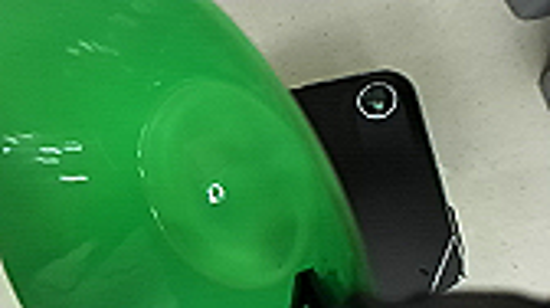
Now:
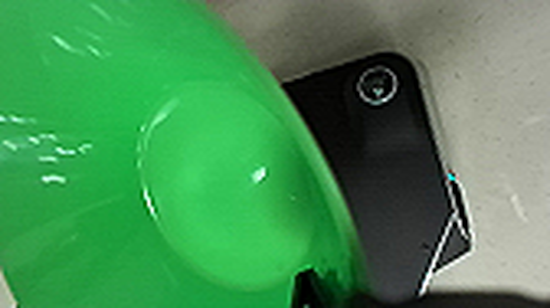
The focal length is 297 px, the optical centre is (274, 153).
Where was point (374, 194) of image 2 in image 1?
[371, 212]
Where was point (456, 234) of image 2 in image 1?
[454, 256]
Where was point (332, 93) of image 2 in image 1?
[330, 105]
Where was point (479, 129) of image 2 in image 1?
[457, 162]
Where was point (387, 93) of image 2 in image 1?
[387, 109]
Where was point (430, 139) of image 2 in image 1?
[430, 156]
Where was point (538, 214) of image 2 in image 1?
[512, 250]
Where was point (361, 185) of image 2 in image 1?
[357, 201]
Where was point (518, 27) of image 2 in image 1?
[492, 72]
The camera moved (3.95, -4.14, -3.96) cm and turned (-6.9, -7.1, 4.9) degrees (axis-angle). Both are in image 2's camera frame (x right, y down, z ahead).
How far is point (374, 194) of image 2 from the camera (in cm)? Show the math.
Same point in image 1: (371, 212)
Lens distortion: small
Without the rotation = (371, 212) rotated by (6.9, 7.1, -4.9) degrees = (415, 167)
Parallax in x = 415 - 374 = 41 px
Pixels from centre = 415 - 274 = 141 px
Depth = (focal length × move right - pixels from centre × move ahead) / parallax = (297 × 3.95 - 141 × (-3.96)) / 41 = (1173.15 - (-558.36)) / 41 = 1731.51 / 41 = 42.2 cm
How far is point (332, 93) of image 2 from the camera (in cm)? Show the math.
Same point in image 1: (330, 105)
Lens distortion: small
Without the rotation = (330, 105) rotated by (6.9, 7.1, -4.9) degrees = (365, 59)
Parallax in y = 59 - 93 = -34 px
Pixels from centre = 59 - 153 = -94 px
Depth = (focal length × move down - pixels from centre × move ahead) / parallax = (297 × (-4.14) - (-94) × (-3.96)) / (-34) = (-1229.58 - 372.24) / (-34) = -1601.82 / (-34) = 47.1 cm
